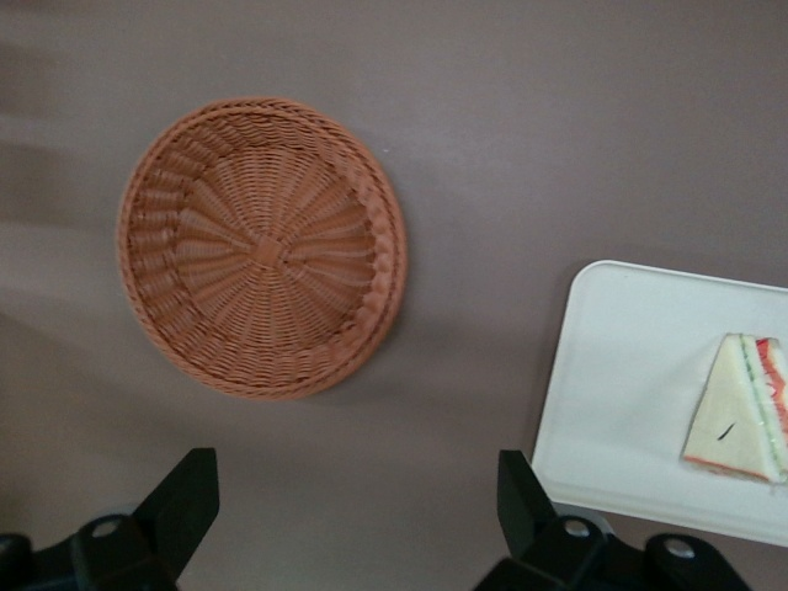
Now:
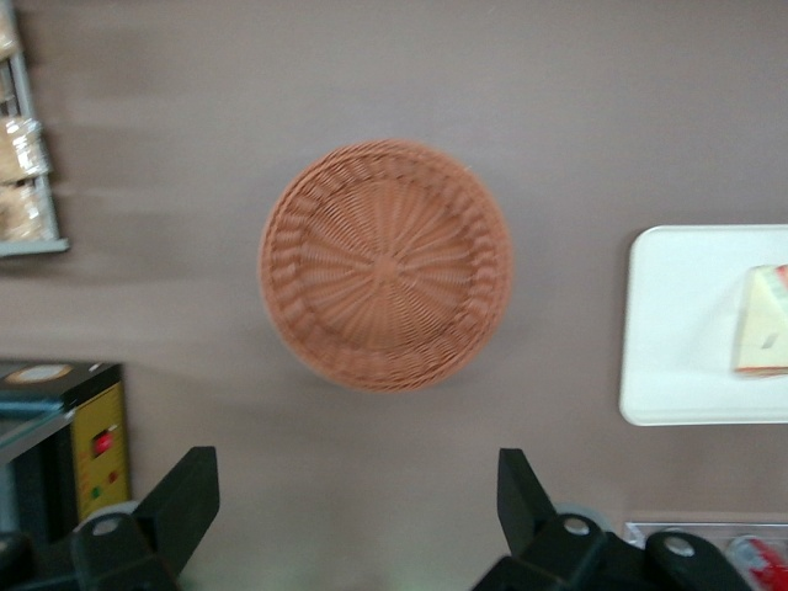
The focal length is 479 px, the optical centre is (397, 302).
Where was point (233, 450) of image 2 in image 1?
[86, 426]
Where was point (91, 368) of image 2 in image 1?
out of view
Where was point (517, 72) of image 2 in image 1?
[462, 43]
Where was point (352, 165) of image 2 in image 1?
[239, 123]
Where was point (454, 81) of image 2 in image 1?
[385, 45]
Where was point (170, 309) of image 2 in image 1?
[39, 258]
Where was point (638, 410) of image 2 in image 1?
[552, 481]
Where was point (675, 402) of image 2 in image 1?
[600, 480]
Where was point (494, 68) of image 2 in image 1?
[434, 35]
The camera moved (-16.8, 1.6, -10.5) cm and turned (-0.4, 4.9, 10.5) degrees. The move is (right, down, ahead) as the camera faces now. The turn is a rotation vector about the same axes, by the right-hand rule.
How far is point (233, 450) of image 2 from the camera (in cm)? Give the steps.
Match in image 1: (86, 426)
Lens distortion: small
With the camera's turn undone = (86, 426) rotated by (0.4, -4.9, -10.5) degrees = (55, 491)
Disparity in x = 55 - 233 = -178 px
Pixels from centre = 55 - 397 = -342 px
Depth = (focal length * move right - pixels from centre * move ahead) / disparity = (479 * (-16.8) - (-342) * (-10.5)) / (-178) = (-8047.2 - 3591) / (-178) = -11638.2 / (-178) = 65.4 cm
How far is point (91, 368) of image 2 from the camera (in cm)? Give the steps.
Match in image 1: out of view, so can't triangulate
Depth by eye ~ 58.9 cm
